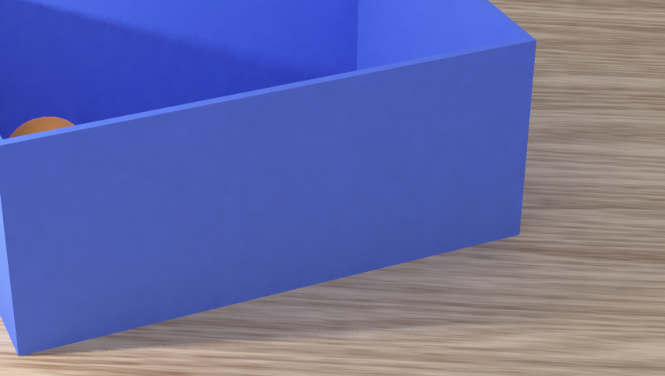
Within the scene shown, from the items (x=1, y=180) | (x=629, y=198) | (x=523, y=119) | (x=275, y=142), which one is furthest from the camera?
(x=629, y=198)

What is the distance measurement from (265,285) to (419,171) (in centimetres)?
14.2

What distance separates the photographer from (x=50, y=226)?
1.089 m

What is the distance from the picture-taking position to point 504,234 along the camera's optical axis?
1.264m

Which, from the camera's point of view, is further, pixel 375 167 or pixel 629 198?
pixel 629 198

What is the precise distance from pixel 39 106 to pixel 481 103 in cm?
40.4

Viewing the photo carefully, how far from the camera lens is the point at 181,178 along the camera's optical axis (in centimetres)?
111.3

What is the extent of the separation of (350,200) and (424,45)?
215 mm

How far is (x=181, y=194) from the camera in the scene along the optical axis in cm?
112.0

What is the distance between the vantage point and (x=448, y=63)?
1159 millimetres

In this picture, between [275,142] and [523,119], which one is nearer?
[275,142]

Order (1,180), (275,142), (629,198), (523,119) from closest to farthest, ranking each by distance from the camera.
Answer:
(1,180)
(275,142)
(523,119)
(629,198)

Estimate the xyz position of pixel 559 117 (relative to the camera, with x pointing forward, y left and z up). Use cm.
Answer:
(143.1, -20.1, 6.2)

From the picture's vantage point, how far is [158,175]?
3.623ft

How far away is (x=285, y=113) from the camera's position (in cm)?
112.2

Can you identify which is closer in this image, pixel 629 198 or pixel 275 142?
pixel 275 142

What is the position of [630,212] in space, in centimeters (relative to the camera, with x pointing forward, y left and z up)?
(130.0, -23.9, -2.0)

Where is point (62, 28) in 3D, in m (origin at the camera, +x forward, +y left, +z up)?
(1.349, 0.225, 0.133)

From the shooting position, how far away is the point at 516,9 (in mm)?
1619

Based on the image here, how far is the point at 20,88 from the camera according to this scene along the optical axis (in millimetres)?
1361

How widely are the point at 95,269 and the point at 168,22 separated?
0.333m

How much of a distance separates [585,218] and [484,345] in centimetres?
19.2
